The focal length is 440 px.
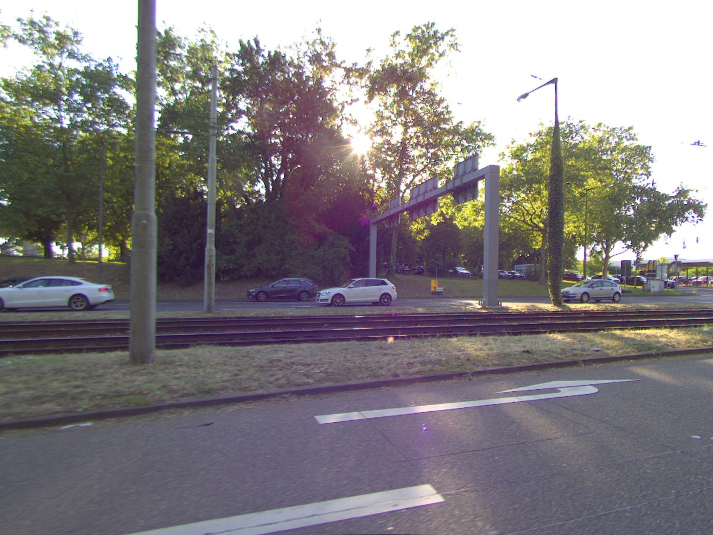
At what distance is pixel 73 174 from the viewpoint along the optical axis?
3115 cm

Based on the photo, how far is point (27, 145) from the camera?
31632 millimetres

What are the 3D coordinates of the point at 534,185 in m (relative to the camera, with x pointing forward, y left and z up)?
(40.85, -17.03, 7.53)

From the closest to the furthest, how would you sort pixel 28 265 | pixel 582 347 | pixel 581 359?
1. pixel 581 359
2. pixel 582 347
3. pixel 28 265

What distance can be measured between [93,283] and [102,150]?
16.9 metres

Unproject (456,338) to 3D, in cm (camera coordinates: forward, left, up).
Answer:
(787, -182, -124)

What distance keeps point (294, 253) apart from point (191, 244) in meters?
7.66

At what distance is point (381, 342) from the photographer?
7353 mm

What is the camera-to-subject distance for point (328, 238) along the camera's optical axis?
36631 millimetres

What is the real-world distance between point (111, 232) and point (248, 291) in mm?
38327

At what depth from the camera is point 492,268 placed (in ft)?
59.3

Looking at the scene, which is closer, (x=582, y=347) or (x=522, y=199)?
(x=582, y=347)

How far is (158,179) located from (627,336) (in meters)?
49.7

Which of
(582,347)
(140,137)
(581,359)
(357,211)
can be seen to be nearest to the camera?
(140,137)

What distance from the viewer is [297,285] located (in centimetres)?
2871

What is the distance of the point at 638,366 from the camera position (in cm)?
655

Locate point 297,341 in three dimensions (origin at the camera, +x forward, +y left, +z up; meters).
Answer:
(7.38, 0.98, -1.18)

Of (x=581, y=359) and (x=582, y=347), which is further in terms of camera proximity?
(x=582, y=347)

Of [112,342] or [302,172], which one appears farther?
[302,172]

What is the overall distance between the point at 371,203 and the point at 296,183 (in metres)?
8.74

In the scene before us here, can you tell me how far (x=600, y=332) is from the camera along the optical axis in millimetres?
8798

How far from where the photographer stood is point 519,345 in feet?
23.7

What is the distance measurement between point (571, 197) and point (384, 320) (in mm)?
31260
